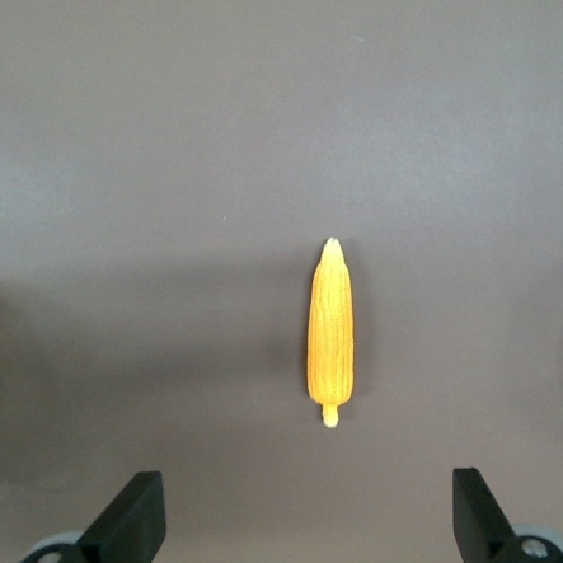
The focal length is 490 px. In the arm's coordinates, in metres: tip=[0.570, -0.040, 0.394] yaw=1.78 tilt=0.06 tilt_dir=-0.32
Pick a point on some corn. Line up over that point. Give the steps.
Corn: pixel (332, 306)
Spot straight below the gripper: (339, 297)
Error right in the picture ≈ -0.007 m
Error up in the picture ≈ -0.010 m
Picture right, in the arm's axes = (cos(yaw), sin(yaw)) = (cos(1.78), sin(1.78)) = (-0.208, 0.978)
Picture up, in the arm's axes = (-sin(yaw), cos(yaw)) = (-0.978, -0.208)
Move = error right × picture right + error up × picture up = -0.007 × (-0.208, 0.978) + (-0.010) × (-0.978, -0.208) = (0.011, -0.005) m
Target = tip + move = (0.570, -0.040) + (0.011, -0.005) = (0.581, -0.045) m
Length of the move = √(0.011² + (-0.005)²) = 0.012 m
Lined up before the move (within 0.02 m)? 0.012 < 0.02, so yes
